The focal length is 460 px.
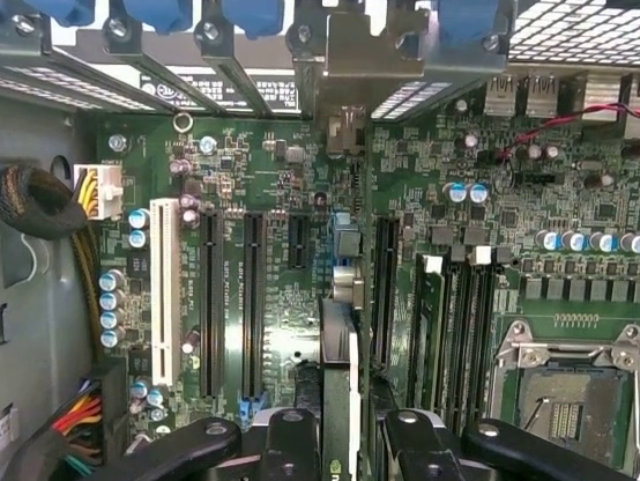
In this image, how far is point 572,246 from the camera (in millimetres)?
207

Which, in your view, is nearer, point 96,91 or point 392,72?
point 392,72

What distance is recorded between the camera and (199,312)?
0.218m

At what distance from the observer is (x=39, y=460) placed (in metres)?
0.165

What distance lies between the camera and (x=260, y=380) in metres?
0.221

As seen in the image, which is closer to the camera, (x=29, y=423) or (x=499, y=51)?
(x=499, y=51)

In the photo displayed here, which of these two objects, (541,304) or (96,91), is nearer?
(96,91)

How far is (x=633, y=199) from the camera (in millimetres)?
214

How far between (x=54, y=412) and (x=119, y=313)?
48 mm

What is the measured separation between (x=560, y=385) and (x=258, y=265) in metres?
0.160

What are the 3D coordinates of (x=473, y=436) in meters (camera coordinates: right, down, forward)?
(0.033, 0.043, 0.099)

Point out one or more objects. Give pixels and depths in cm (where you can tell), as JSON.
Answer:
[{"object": "green motherboard", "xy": [486, 265], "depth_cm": 20.7}, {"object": "gpu", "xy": [337, 413]}, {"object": "CPU socket", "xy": [568, 401], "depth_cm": 22.7}]

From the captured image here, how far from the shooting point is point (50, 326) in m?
0.188

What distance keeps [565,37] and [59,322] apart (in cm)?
22.0

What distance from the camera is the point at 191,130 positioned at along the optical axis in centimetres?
20.6

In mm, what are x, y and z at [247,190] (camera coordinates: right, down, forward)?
(-34, -23, 210)

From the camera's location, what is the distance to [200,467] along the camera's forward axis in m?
0.089

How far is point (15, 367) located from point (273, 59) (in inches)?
5.92
